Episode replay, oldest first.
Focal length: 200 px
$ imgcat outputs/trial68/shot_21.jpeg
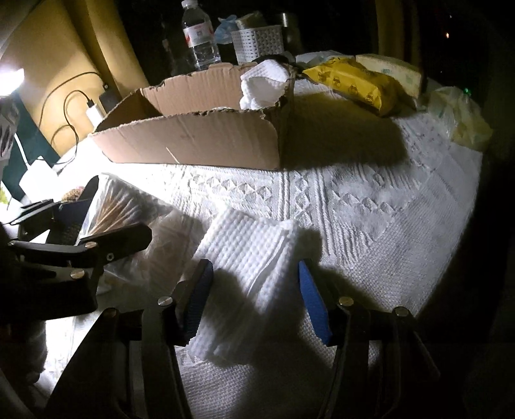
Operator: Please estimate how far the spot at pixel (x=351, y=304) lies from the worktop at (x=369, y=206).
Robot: 9.7 centimeters.
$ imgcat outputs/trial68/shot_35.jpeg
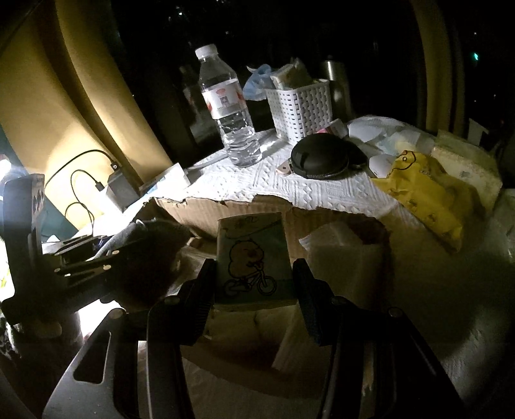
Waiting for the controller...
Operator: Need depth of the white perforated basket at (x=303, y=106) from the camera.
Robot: 29.6 centimeters.
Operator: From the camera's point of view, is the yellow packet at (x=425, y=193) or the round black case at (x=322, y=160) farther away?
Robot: The round black case.
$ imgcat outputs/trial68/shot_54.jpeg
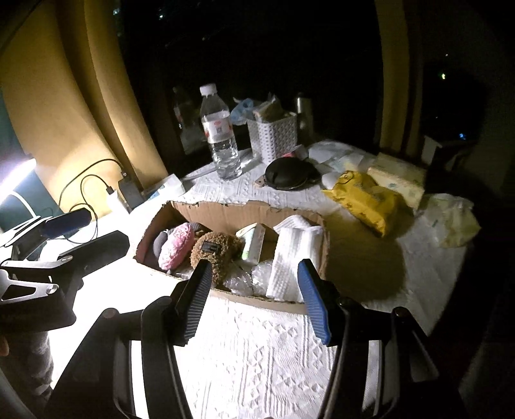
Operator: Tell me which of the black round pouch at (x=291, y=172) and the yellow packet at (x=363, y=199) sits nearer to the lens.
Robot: The yellow packet.
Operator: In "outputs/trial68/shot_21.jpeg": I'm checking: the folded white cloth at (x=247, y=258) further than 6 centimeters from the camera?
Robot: Yes.
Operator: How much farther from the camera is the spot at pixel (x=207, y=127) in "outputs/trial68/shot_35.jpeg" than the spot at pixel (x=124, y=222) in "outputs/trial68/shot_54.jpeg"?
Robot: 9.8 centimeters.
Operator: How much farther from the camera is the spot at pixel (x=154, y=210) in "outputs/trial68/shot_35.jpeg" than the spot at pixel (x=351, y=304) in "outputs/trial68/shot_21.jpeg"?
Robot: 16.2 centimeters.
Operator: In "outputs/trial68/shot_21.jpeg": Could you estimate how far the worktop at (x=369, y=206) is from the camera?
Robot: 14.1 centimeters.
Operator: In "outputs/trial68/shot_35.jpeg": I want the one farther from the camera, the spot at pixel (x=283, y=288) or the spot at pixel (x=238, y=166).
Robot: The spot at pixel (x=238, y=166).
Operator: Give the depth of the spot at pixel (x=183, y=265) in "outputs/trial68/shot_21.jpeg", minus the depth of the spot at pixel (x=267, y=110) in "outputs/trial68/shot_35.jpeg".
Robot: -29.0 centimeters.
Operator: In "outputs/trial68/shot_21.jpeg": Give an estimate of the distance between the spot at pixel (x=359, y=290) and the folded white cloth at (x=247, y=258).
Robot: 7.6 centimeters.
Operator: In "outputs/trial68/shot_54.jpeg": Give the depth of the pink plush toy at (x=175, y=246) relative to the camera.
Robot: 24.8 centimeters.
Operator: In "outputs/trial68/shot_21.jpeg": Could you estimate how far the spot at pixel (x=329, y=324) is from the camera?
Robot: 6.5 centimeters.
